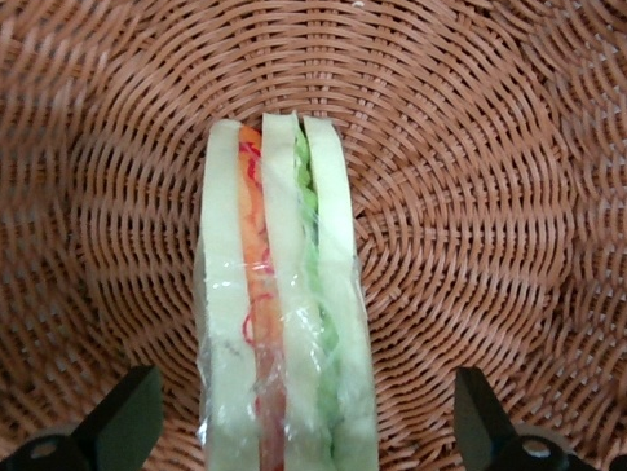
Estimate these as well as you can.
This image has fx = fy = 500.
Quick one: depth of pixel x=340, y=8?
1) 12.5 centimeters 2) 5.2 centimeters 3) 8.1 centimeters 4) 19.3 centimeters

4

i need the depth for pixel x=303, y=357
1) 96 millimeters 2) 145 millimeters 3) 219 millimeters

2

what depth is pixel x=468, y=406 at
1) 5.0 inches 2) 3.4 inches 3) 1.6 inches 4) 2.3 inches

1

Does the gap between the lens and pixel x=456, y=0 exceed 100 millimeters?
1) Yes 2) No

1

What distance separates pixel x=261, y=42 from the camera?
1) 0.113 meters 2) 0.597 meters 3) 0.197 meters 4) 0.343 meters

3

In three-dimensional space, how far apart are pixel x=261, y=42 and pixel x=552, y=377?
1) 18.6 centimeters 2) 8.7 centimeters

1

